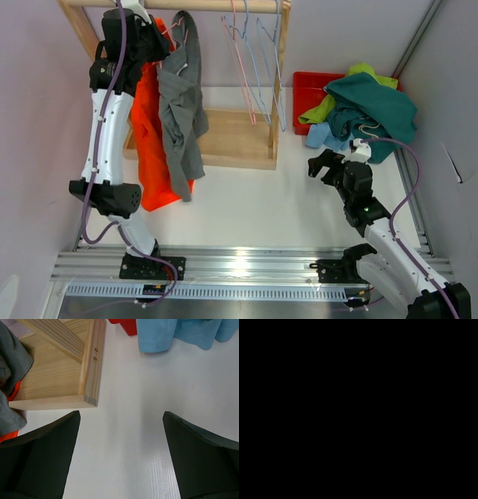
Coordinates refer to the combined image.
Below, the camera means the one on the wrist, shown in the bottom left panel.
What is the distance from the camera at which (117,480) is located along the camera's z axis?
0.271 metres

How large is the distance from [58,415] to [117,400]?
0.569 feet

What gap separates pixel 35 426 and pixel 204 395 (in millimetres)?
434

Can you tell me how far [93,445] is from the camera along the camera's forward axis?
311 mm

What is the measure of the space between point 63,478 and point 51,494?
1.8cm

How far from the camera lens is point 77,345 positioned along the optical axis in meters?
0.302

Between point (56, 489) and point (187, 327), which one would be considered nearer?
point (56, 489)

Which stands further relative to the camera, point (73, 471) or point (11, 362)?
point (11, 362)

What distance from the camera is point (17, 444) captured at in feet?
0.227

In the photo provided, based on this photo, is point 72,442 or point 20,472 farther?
point 72,442

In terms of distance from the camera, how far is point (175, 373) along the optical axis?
26.6 cm

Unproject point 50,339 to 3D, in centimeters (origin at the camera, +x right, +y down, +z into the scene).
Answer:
(-11.5, -11.3, 24.7)

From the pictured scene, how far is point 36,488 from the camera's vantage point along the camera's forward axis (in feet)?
0.259

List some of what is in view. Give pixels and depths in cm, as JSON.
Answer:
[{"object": "white table", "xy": [119, 432], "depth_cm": 29.0}, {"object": "light blue hem", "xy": [156, 336], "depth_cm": 24.4}]

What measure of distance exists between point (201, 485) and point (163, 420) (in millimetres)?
73

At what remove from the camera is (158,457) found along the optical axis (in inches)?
9.83

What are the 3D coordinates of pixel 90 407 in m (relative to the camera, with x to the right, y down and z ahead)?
(-0.063, -0.002, 0.329)

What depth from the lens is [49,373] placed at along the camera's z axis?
44.1 centimetres
